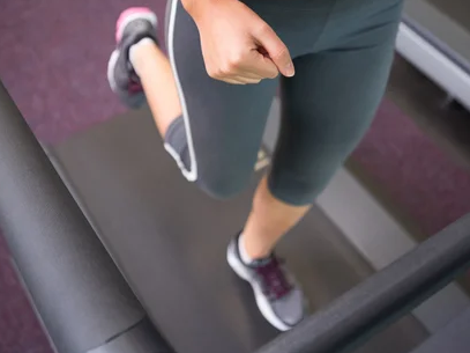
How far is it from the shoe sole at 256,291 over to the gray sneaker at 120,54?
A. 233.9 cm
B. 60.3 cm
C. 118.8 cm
B. 60.3 cm
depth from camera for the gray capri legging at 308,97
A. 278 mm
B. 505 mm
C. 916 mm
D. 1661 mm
D. 1661 mm
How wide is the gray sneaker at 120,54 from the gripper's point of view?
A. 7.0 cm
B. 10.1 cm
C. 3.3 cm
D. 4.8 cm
B. 10.1 cm
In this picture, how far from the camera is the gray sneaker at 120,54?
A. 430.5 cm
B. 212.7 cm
B. 212.7 cm
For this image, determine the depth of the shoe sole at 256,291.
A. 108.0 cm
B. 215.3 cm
B. 215.3 cm
